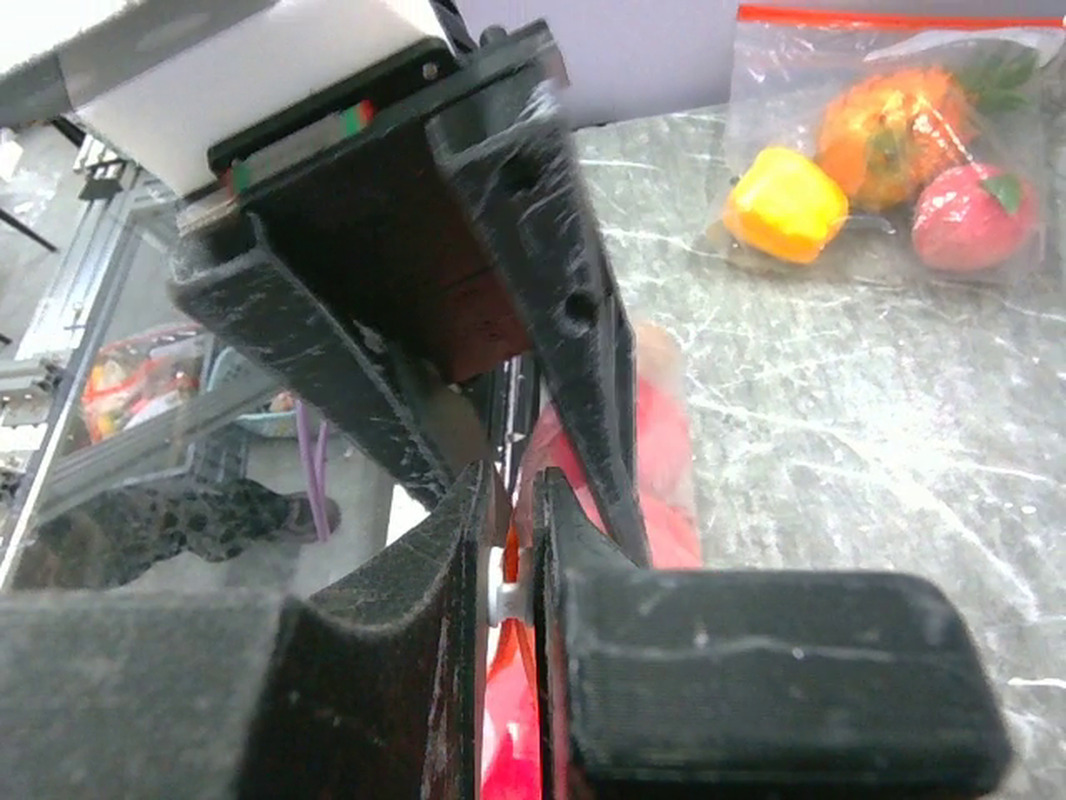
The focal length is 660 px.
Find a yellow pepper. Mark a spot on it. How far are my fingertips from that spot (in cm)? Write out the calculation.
Where the fingertips would meet: at (531, 469), depth ≈ 14.9 cm
Yellow pepper: at (787, 209), depth ≈ 47.5 cm
Forward = object depth − fingertip depth = 47.5 − 14.9 = 32.6 cm
Right of the fingertips ≈ 17.9 cm
Down from the fingertips ≈ -15.2 cm
Total distance = √(forward² + right² + down²) = √(32.6² + 17.9² + (-15.2)²) = 40.2 cm
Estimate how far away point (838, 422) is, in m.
0.463
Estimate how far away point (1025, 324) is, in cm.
45.9
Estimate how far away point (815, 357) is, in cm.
48.8
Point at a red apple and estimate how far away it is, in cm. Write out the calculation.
Location: (975, 215)
Edge pixels: (975, 164), (975, 270)
Apparent size = 270 − 164 = 106 px
Physical size ≈ 7.2 cm
Depth = focal length × physical size ÷ apparent size = 660 × 7.2 ÷ 106 = 44.8 cm
